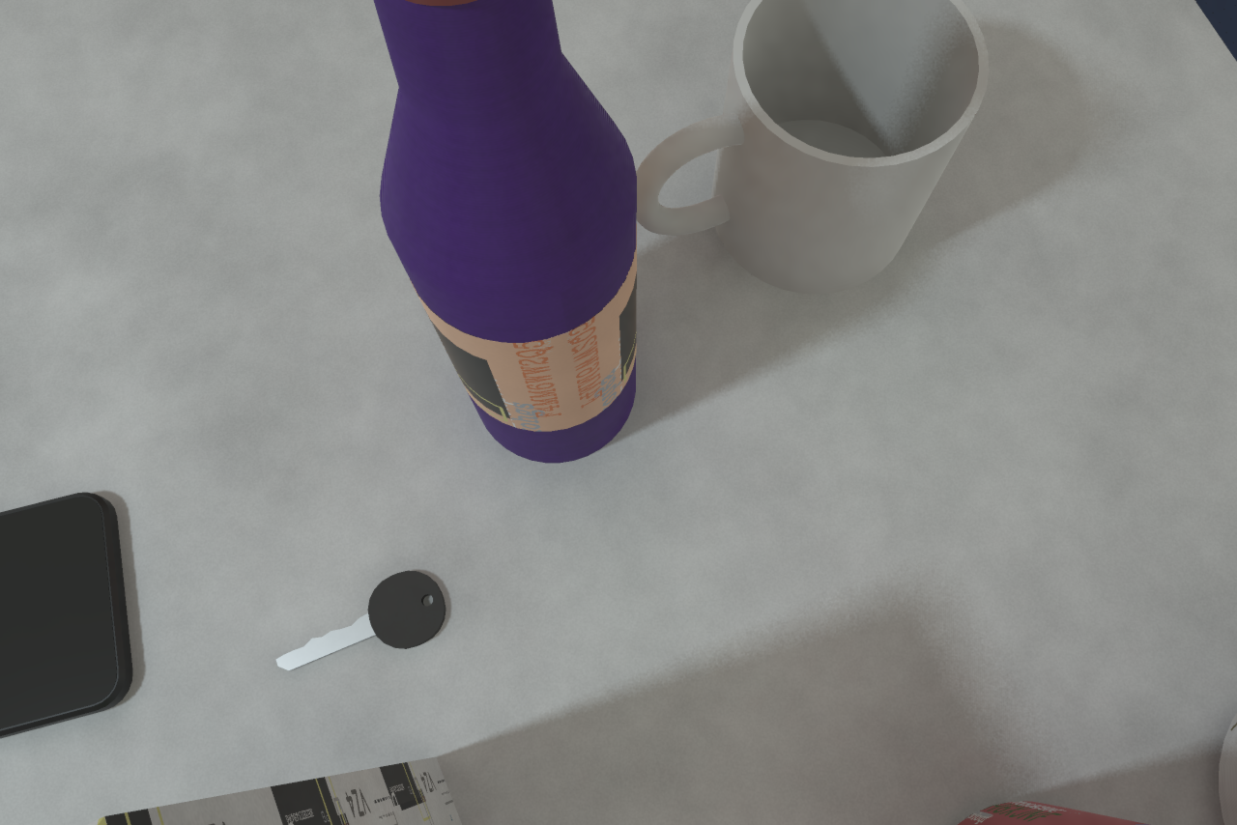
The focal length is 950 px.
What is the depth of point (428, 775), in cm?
29.2
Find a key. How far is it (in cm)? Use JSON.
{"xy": [383, 620], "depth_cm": 32.5}
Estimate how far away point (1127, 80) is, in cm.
39.0
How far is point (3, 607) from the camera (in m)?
0.323
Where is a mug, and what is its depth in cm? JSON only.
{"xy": [832, 104], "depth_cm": 37.1}
